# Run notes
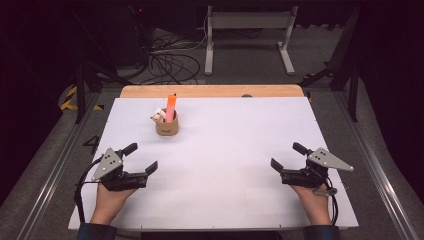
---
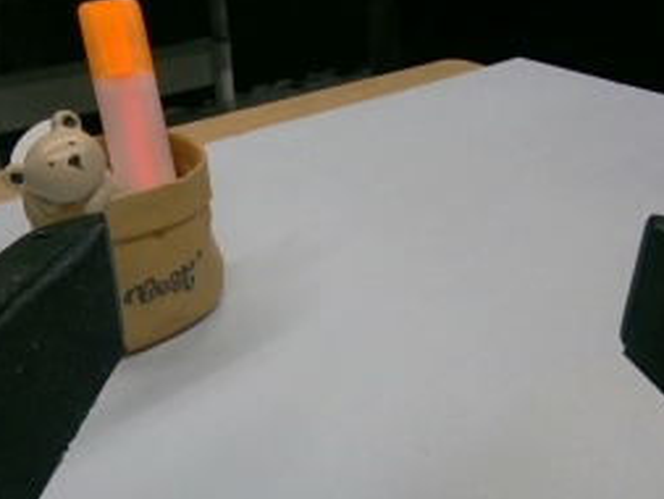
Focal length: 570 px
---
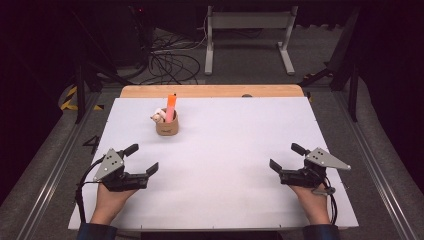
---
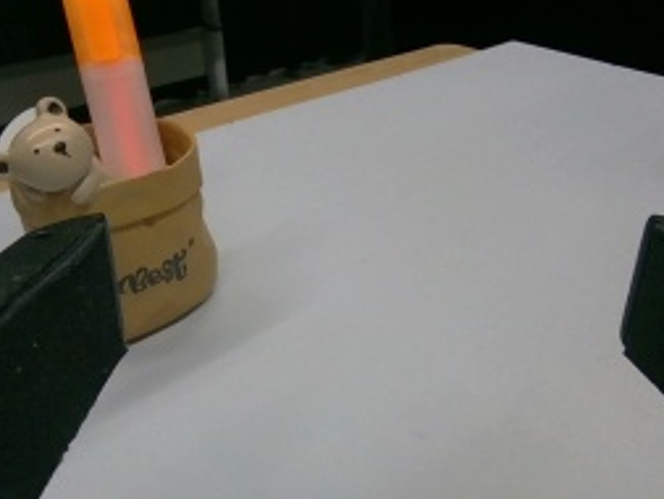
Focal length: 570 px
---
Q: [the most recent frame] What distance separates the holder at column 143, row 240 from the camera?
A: Roughly 233 millimeters.
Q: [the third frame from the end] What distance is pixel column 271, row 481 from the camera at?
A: Roughly 201 millimeters.
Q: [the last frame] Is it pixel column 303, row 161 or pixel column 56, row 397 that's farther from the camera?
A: Pixel column 303, row 161.
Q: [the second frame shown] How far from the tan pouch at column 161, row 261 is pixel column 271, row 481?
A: Roughly 101 millimeters.
